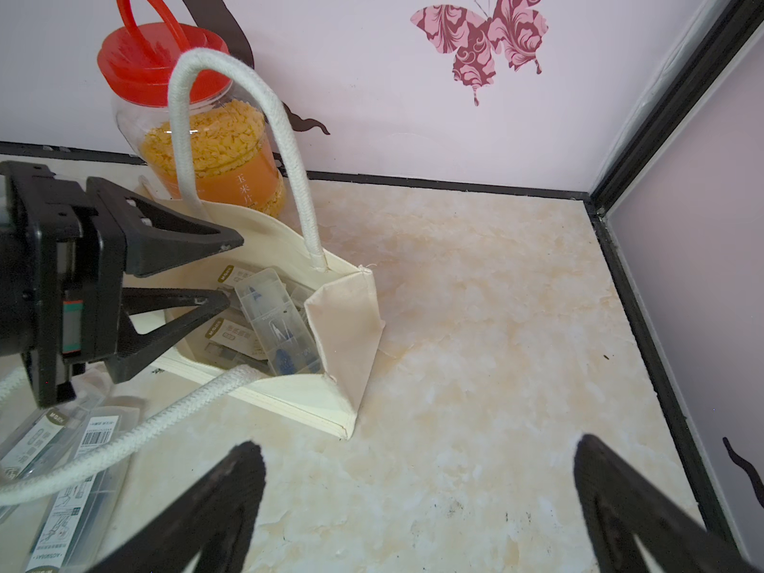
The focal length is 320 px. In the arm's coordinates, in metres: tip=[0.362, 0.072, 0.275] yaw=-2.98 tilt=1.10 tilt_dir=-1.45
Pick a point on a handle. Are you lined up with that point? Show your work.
Handle: at (202, 58)
Where the gripper would land if it went straight down: (395, 509)
Gap right in the image ~ -0.134 m
Gap up in the image ~ 0.194 m
Image right, in the arm's axes = (cos(yaw), sin(yaw)) = (cos(-2.98), sin(-2.98)) = (-0.987, -0.161)
Image up, in the arm's axes = (-sin(yaw), cos(yaw)) = (0.161, -0.987)
Move = gap right * image right + gap up * image up = -0.134 * (-0.987, -0.161) + 0.194 * (0.161, -0.987) = (0.163, -0.170) m
Target = tip + move = (0.362, 0.072) + (0.163, -0.170) = (0.525, -0.098) m
Distance to move = sqrt(0.163**2 + (-0.170)**2) = 0.236 m
Lined up (within 0.02 m)? 0.236 >= 0.02, so no
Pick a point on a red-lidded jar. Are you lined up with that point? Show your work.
Red-lidded jar: at (237, 175)
Where the gripper would land if it went straight down: (395, 509)
Gap right in the image ~ -0.198 m
Gap up in the image ~ 0.287 m
Image right, in the arm's axes = (cos(yaw), sin(yaw)) = (cos(-2.98), sin(-2.98)) = (-0.987, -0.161)
Image up, in the arm's axes = (-sin(yaw), cos(yaw)) = (0.161, -0.987)
Move = gap right * image right + gap up * image up = -0.198 * (-0.987, -0.161) + 0.287 * (0.161, -0.987) = (0.242, -0.251) m
Target = tip + move = (0.362, 0.072) + (0.242, -0.251) = (0.604, -0.179) m
Distance to move = sqrt(0.242**2 + (-0.251)**2) = 0.349 m
Lined up (within 0.02 m)? 0.349 >= 0.02, so no
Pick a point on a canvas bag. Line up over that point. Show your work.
Canvas bag: at (317, 398)
Where the gripper would land if it went straight down: (395, 509)
Gap right in the image ~ -0.072 m
Gap up in the image ~ 0.067 m
Image right, in the arm's axes = (cos(yaw), sin(yaw)) = (cos(-2.98), sin(-2.98)) = (-0.987, -0.161)
Image up, in the arm's axes = (-sin(yaw), cos(yaw)) = (0.161, -0.987)
Move = gap right * image right + gap up * image up = -0.072 * (-0.987, -0.161) + 0.067 * (0.161, -0.987) = (0.082, -0.055) m
Target = tip + move = (0.362, 0.072) + (0.082, -0.055) = (0.444, 0.017) m
Distance to move = sqrt(0.082**2 + (-0.055)**2) = 0.099 m
Lined up before moving (within 0.02 m)? 0.099 >= 0.02, so no
